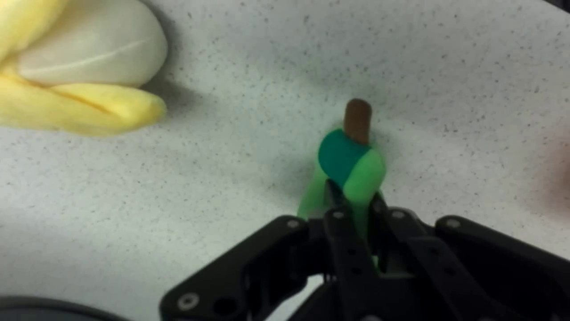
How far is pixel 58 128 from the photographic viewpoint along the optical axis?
14.3cm

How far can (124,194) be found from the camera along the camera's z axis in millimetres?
233

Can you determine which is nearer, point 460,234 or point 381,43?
point 460,234

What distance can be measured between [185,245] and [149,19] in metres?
0.182

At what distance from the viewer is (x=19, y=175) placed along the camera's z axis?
0.744 feet

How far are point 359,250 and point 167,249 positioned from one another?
216 millimetres

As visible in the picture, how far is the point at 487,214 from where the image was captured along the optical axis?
0.230 meters

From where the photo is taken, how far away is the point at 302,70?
0.561ft

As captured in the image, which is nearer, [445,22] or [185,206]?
[445,22]

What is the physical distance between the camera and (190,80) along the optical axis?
0.581 feet

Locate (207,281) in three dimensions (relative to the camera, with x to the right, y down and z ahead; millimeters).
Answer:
(-22, 34, 92)

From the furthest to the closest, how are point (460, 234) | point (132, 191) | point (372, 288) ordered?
point (132, 191), point (460, 234), point (372, 288)

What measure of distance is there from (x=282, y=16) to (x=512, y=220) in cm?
21.2

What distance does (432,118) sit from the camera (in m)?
0.186

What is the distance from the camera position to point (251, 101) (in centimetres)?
18.4

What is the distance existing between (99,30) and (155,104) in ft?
0.113

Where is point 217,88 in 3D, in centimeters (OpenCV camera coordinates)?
(-3.8, -4.0, 17.9)

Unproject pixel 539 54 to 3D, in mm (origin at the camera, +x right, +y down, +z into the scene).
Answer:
(125, -52, 161)

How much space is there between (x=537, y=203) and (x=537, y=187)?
1.6 centimetres

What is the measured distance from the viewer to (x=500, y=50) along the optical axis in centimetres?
16.1

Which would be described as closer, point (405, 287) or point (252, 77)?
point (405, 287)

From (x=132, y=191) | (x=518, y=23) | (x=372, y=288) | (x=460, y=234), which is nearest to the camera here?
(x=372, y=288)
